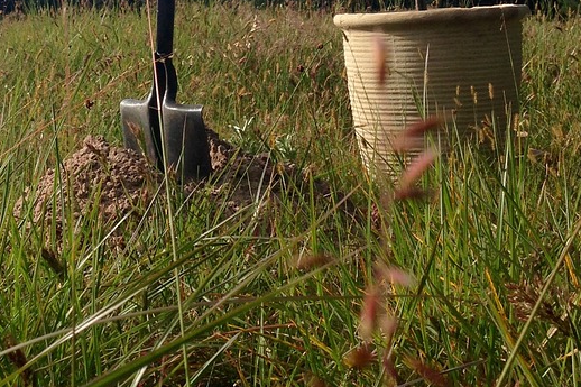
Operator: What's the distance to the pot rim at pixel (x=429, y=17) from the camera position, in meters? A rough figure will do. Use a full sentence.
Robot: The z-distance from the camera to the pot rim at pixel (x=429, y=17) is 2.71 meters.
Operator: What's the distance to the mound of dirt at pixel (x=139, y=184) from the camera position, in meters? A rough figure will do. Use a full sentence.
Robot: The z-distance from the camera to the mound of dirt at pixel (x=139, y=184) is 2.03 meters.
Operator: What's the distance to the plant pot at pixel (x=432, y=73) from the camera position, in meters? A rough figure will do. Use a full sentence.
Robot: The z-distance from the camera to the plant pot at pixel (x=432, y=73) is 2.79 meters.
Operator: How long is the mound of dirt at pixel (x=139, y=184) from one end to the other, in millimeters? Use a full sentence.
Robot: From one end to the other, the mound of dirt at pixel (x=139, y=184) is roughly 473 millimeters.
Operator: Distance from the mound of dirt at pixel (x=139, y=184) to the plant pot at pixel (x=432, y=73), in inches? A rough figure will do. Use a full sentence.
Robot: Between the plant pot at pixel (x=432, y=73) and the mound of dirt at pixel (x=139, y=184), the distance is 41 inches.
